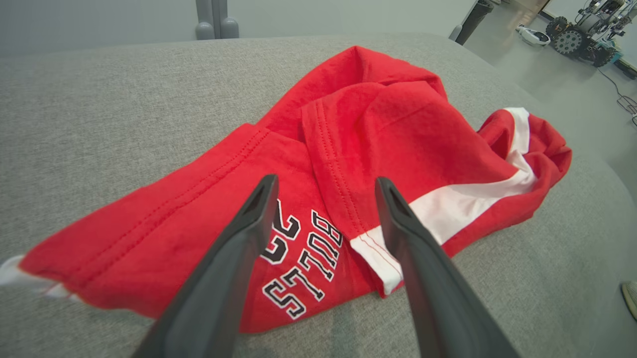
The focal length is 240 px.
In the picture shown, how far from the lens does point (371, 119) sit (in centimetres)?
16.5

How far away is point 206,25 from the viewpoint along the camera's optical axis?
510mm

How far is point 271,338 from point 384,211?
90mm

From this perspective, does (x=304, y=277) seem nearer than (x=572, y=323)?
Yes

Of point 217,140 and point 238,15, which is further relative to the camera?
point 238,15

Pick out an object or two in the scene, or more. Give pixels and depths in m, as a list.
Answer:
- garment [398,129]: 0.168 m

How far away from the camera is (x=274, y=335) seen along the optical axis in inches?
4.72

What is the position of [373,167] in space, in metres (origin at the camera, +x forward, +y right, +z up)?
(0.154, 0.036, 0.002)

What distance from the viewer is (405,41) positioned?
40.0cm

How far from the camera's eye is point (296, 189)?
0.479 feet

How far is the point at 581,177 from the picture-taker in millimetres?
291

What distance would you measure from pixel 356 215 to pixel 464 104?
25.2cm

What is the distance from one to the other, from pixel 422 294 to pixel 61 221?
0.18 meters

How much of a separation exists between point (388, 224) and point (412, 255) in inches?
0.57

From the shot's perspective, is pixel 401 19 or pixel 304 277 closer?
pixel 304 277

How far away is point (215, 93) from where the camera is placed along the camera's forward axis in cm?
21.0

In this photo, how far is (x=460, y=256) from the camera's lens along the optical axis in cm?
17.4

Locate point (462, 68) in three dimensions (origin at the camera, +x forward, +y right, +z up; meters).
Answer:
(0.384, 0.234, 0.166)
